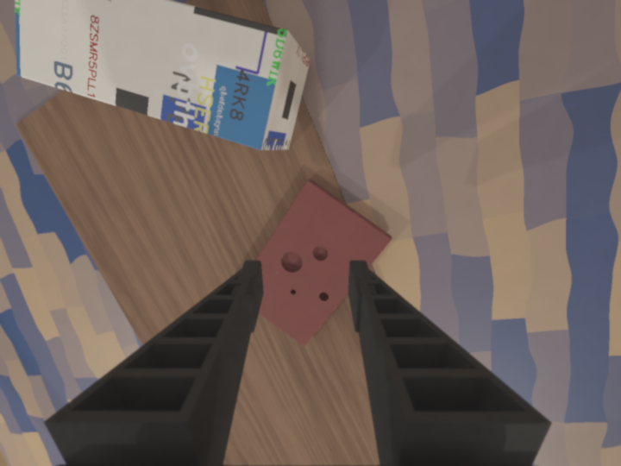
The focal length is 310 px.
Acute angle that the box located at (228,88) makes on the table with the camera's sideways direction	16 degrees
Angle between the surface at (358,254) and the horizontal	0 degrees
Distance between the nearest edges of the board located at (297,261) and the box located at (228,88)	2.2 cm
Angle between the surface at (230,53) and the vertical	90 degrees
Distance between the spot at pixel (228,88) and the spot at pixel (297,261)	11.2 cm
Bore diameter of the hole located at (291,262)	1.5 cm
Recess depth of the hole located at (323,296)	0.5 cm
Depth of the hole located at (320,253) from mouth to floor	0.3 cm
